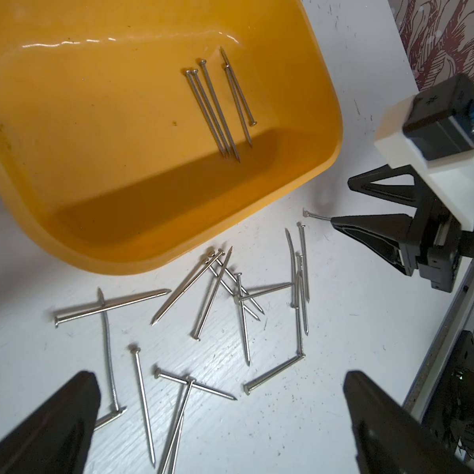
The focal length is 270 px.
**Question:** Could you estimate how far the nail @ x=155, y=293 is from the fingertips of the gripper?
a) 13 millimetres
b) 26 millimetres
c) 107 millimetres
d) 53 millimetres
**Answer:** c

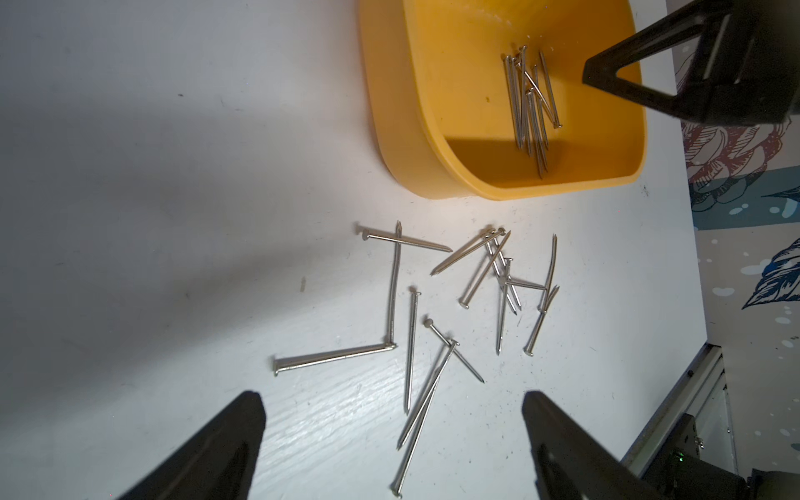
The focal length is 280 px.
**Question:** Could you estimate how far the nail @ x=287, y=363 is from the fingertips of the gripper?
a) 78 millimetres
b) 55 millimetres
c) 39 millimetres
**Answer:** a

